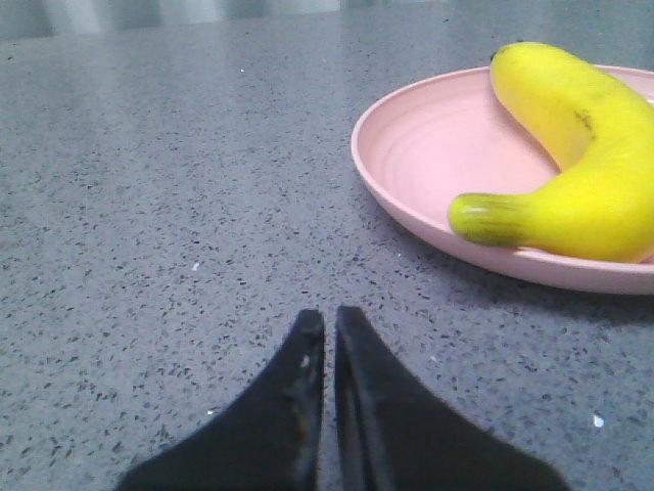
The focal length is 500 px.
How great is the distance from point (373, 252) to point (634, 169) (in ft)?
0.334

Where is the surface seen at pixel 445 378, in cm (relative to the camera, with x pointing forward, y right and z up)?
(16.4, 3.8, -5.0)

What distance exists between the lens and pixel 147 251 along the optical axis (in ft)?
0.765

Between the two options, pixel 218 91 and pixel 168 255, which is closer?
pixel 168 255

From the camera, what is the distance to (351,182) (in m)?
0.272

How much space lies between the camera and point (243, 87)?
0.416 meters

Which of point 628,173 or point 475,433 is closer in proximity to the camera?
point 475,433

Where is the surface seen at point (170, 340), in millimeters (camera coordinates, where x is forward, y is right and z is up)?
(186, -58, -42)

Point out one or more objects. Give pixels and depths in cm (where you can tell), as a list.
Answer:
- plate (429, 153): 28.6 cm
- banana (572, 153)

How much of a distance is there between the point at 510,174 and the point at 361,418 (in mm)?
221

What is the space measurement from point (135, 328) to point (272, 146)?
0.158 metres

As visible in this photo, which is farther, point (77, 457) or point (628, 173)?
point (628, 173)

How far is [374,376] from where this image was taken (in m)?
0.081

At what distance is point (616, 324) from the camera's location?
0.586ft

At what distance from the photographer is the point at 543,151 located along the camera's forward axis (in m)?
0.278

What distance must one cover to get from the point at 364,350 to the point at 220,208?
183 millimetres

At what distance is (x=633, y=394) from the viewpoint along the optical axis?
0.155 m

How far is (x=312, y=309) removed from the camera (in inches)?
7.68
